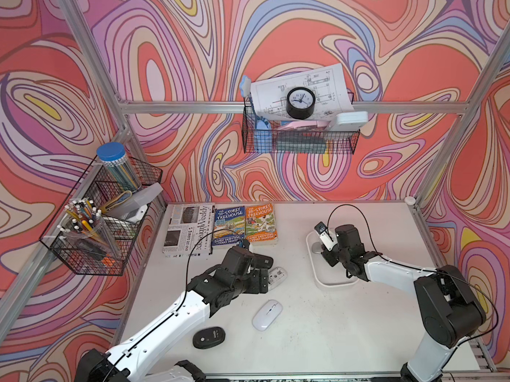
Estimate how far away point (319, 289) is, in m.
0.95
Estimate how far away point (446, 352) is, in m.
0.54
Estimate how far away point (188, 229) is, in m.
1.08
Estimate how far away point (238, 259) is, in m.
0.60
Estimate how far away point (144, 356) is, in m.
0.43
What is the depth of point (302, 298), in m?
0.93
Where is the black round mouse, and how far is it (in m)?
(208, 337), 0.822 m
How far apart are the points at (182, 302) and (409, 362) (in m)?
0.56
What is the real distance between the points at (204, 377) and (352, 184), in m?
0.94
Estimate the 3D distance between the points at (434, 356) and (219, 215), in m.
0.89
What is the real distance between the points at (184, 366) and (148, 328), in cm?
25.4
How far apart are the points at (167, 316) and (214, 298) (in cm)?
9.3
